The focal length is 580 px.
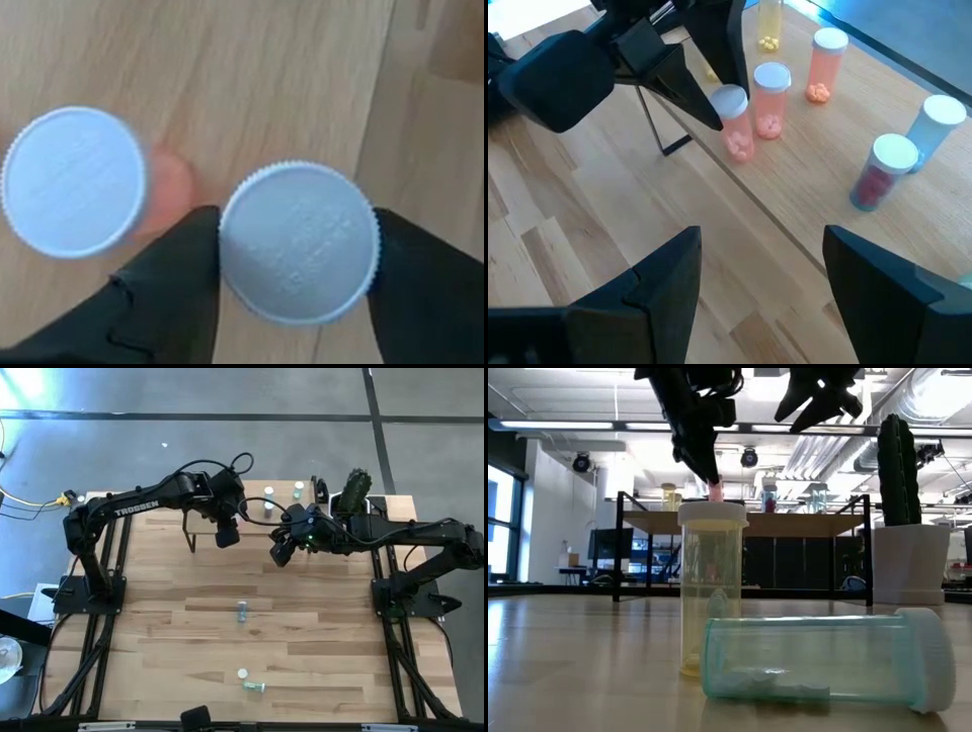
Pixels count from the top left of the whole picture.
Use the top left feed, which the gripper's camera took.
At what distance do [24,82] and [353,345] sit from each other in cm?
20.6

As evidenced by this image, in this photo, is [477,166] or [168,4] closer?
[168,4]

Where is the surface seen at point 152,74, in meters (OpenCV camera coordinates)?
(-0.025, -0.030, 0.161)

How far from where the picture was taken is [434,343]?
78 mm

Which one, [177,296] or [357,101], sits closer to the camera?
[177,296]

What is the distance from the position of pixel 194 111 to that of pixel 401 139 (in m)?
0.166

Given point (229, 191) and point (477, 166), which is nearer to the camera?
point (229, 191)

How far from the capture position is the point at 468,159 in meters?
0.292

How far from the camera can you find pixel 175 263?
80mm

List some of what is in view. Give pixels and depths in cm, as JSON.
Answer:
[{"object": "bottle", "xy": [298, 240], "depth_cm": 9.7}]

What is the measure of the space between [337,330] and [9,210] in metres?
0.224

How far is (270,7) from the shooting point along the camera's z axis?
0.519 ft

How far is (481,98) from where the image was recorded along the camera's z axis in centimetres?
29.2

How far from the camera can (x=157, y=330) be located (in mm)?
63

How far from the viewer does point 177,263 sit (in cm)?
8.0

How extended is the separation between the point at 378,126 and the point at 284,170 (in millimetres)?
209

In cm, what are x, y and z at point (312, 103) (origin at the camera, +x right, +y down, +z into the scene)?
(1.9, -2.1, 15.7)

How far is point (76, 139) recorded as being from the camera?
101 mm
